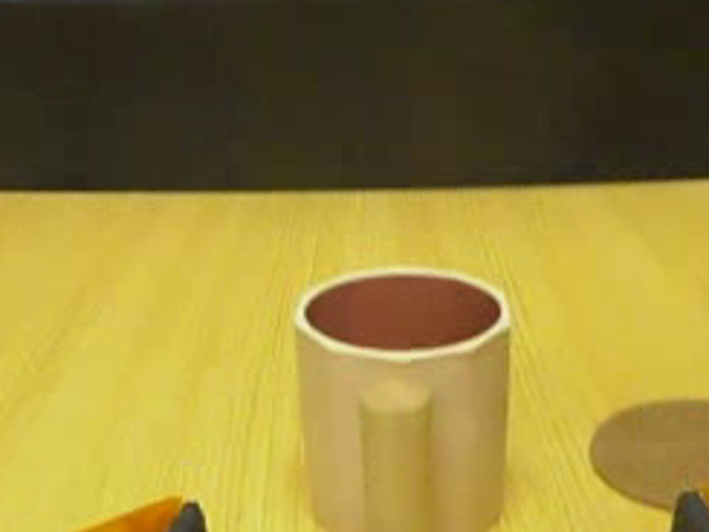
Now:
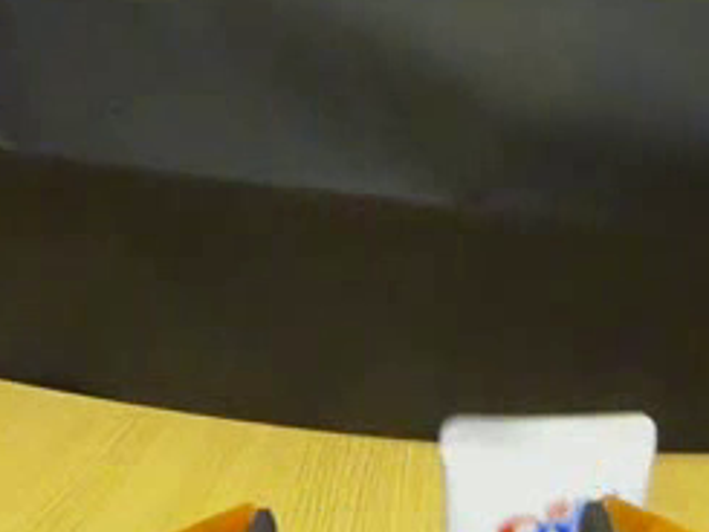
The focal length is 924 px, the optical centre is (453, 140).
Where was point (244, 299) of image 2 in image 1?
[217, 90]
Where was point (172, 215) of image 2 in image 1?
[154, 34]
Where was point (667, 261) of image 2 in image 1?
[532, 27]
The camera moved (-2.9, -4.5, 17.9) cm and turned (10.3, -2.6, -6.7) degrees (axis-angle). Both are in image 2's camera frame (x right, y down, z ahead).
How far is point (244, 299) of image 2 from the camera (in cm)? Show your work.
Same point in image 1: (217, 90)
Lens distortion: too large to triangulate
Estimated depth: about 53.8 cm
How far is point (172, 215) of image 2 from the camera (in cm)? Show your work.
Same point in image 1: (154, 34)
Lens distortion: too large to triangulate
Estimated depth: about 53.2 cm
